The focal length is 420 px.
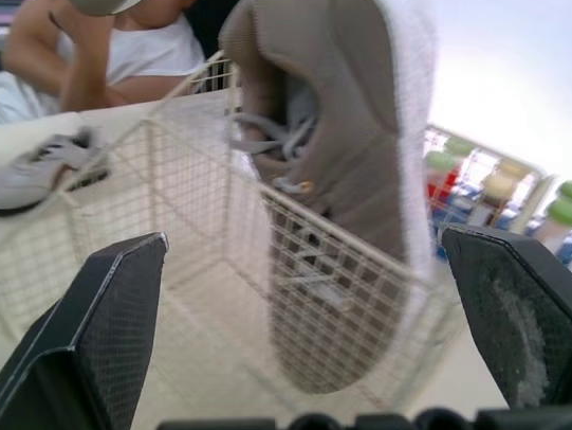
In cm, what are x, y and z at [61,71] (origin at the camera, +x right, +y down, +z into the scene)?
(-43.8, -28.0, 80.0)

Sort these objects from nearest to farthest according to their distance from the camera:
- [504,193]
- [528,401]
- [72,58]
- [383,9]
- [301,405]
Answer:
[528,401]
[383,9]
[301,405]
[504,193]
[72,58]

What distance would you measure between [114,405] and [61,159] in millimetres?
491

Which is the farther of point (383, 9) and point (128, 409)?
point (383, 9)

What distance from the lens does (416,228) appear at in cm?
19.8

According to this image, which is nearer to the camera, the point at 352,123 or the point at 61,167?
the point at 352,123

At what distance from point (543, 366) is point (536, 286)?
0.042 feet

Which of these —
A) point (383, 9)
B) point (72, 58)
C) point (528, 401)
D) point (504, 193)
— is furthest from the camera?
point (72, 58)

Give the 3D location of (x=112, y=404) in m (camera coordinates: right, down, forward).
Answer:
(-0.029, 0.032, 0.067)

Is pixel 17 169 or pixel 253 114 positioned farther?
pixel 17 169

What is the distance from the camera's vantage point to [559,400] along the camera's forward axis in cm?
6.2

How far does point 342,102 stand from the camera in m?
0.18

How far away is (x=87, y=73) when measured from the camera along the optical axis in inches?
29.86

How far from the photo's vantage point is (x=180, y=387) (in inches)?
12.74

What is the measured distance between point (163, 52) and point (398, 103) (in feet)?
2.81

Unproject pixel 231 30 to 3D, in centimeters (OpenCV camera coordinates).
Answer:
(-2.7, -8.9, 20.2)

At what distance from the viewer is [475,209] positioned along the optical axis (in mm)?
459

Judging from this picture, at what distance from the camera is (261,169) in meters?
0.22

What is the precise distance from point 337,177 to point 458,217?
1.065ft

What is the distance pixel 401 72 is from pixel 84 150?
0.44 metres

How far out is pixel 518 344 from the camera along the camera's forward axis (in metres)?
0.07

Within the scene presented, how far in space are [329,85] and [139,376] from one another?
0.14 m

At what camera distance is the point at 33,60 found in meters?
0.80
